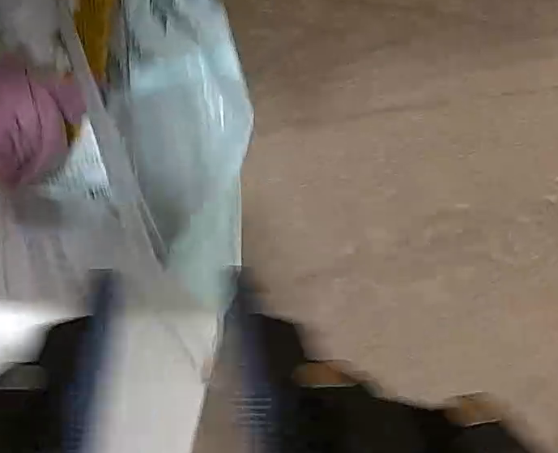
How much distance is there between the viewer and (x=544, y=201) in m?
0.558

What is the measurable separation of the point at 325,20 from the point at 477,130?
0.206m

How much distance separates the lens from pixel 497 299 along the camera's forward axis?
0.564 meters

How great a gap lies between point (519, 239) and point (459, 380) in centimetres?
18.2

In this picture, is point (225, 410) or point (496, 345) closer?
point (225, 410)

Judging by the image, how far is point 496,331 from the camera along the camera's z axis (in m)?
0.580

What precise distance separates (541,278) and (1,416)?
2.136 feet

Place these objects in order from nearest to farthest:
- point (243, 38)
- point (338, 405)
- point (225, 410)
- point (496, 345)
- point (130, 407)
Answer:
1. point (338, 405)
2. point (130, 407)
3. point (243, 38)
4. point (225, 410)
5. point (496, 345)

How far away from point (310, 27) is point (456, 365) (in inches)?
16.53

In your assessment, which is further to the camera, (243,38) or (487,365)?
(487,365)

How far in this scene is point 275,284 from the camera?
456 mm

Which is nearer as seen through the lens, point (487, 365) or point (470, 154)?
point (470, 154)

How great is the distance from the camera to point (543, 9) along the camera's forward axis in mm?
496

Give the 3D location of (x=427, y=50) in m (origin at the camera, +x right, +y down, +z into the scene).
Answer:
(0.149, -0.162, 0.447)

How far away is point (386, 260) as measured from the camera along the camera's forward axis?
1.606 ft

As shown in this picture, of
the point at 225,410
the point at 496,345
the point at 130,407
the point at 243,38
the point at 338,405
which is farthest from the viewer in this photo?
the point at 496,345

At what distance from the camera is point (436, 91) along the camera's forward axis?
0.462 meters

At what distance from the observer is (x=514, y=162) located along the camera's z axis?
0.524m

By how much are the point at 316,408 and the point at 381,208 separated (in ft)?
1.316

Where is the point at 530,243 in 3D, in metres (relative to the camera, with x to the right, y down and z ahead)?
(0.315, 0.030, 0.565)

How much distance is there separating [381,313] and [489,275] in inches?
5.91

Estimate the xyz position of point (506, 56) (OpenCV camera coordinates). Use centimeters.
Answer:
(25.8, -17.3, 48.7)

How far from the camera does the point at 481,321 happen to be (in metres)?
0.562
